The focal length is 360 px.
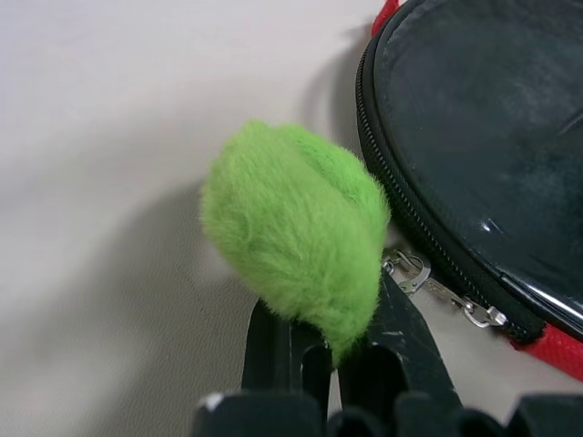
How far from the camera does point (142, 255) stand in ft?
0.35

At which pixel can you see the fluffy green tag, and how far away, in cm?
(297, 241), 6.0 cm

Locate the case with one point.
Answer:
(484, 154)

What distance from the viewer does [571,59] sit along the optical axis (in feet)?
0.48

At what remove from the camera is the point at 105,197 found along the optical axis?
114 mm

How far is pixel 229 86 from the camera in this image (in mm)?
144

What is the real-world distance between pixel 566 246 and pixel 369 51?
0.299ft

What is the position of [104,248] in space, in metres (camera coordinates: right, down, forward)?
(-0.056, 0.009, 0.107)

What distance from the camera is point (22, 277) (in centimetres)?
10.1

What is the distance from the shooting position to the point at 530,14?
158mm

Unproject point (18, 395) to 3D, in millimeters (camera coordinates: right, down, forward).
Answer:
(-67, 44, 88)

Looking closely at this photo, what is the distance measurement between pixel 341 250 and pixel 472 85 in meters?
0.10

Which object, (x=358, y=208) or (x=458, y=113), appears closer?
(x=358, y=208)

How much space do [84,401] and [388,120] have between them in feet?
0.39

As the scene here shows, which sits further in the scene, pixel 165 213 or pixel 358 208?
pixel 165 213

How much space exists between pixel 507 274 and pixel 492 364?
27 millimetres

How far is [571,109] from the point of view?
135 mm

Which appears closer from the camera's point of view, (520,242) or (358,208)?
(358,208)

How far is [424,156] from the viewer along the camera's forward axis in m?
0.12

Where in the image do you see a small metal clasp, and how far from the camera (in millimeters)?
[412,273], 106 millimeters
